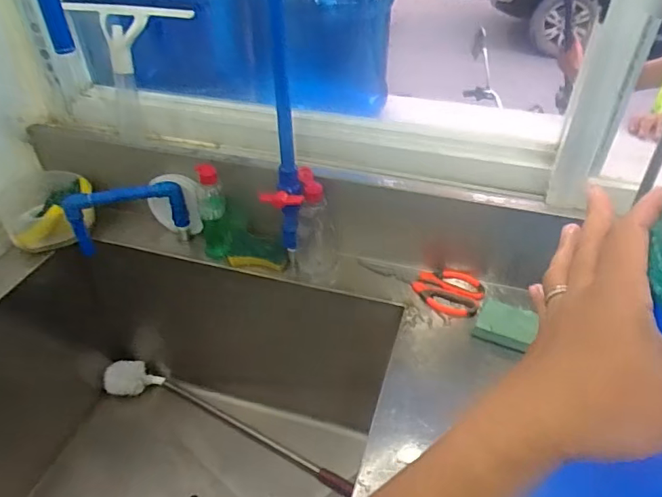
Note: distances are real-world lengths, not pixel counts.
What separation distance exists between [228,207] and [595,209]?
67.3 cm

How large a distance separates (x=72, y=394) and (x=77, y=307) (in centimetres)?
19.2

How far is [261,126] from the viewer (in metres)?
0.922

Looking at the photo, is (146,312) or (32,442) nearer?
(32,442)

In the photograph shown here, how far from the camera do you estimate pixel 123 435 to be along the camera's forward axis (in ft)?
3.450

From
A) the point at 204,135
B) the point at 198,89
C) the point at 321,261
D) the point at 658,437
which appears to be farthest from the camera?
the point at 198,89

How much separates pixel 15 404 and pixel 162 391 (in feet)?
0.932

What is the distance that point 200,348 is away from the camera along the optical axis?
125.8 centimetres

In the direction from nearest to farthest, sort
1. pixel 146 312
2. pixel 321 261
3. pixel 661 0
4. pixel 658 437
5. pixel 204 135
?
pixel 658 437 → pixel 661 0 → pixel 321 261 → pixel 204 135 → pixel 146 312

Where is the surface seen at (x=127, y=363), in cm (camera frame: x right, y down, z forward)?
(-41.7, 23.5, 105.1)

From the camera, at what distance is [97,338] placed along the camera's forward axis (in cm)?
105.3

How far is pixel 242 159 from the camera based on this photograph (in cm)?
83.8

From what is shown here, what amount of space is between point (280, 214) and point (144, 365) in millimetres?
511

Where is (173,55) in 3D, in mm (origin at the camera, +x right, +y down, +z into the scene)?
(-289, -355, 951)

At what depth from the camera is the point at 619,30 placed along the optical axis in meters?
0.610

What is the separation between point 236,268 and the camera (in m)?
0.848

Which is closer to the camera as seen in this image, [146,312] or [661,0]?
[661,0]

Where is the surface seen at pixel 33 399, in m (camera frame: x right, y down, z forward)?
(-0.551, 0.279, 0.954)

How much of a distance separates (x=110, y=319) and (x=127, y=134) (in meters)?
0.399

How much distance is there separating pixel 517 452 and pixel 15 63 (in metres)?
0.953

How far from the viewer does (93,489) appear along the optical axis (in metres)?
0.995

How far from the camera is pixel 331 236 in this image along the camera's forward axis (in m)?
0.818

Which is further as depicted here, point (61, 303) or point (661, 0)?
point (61, 303)
